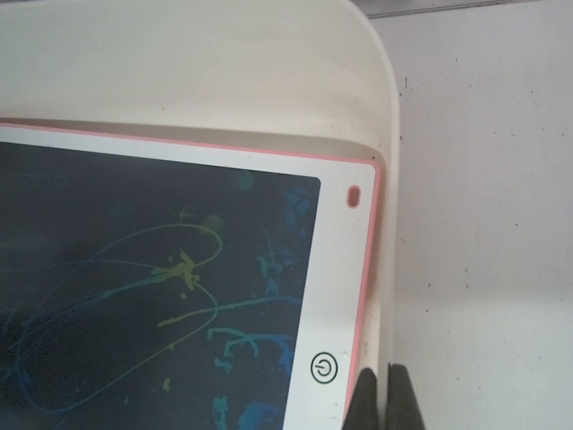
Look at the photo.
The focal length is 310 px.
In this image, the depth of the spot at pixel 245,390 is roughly 15.2 cm.
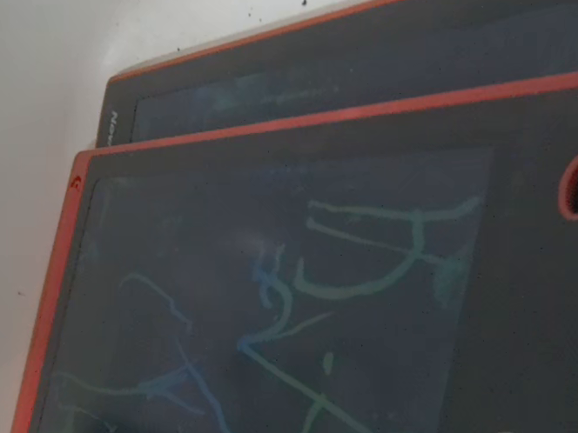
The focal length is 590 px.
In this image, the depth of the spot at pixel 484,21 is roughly 13.0 cm.
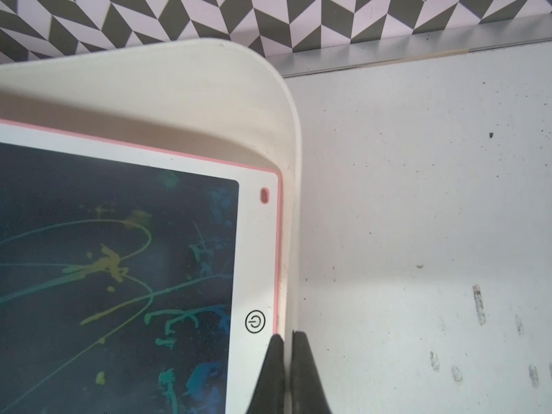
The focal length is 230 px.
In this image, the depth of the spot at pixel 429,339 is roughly 14.8 cm.
